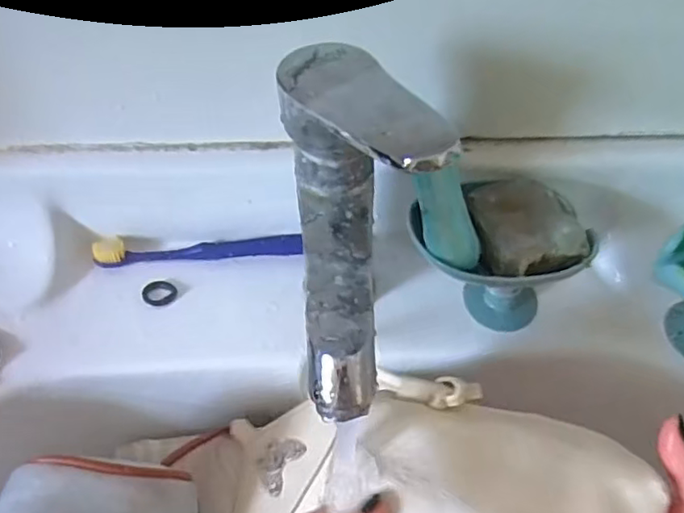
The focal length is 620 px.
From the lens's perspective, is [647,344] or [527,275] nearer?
[527,275]

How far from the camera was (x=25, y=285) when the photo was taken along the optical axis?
1.344 feet

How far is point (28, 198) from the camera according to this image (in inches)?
15.64

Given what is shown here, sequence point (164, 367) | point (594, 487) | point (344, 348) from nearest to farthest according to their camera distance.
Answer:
1. point (344, 348)
2. point (594, 487)
3. point (164, 367)

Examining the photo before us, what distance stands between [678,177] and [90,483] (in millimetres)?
420

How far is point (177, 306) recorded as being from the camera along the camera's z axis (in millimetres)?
420

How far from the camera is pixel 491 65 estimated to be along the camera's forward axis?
1.117ft

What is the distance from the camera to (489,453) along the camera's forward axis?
287 millimetres

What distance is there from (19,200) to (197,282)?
0.121 m

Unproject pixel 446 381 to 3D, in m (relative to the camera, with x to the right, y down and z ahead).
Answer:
(0.053, 0.063, 0.311)

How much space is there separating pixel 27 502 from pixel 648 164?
1.398 feet

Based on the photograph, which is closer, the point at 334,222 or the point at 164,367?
the point at 334,222

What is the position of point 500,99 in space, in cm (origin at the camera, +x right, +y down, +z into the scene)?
(9.5, -9.4, 36.5)

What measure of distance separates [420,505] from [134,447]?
0.763 ft

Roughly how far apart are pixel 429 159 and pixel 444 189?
0.446 feet

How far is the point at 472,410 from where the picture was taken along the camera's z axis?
306 mm

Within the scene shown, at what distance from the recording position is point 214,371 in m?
0.416

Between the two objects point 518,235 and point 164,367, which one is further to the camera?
point 164,367

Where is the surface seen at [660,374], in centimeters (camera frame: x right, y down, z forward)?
(21.0, 7.8, 40.0)

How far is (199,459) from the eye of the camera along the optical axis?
42.4cm

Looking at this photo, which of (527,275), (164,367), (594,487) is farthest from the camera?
(164,367)

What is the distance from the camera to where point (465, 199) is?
367mm

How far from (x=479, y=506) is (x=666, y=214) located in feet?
0.937
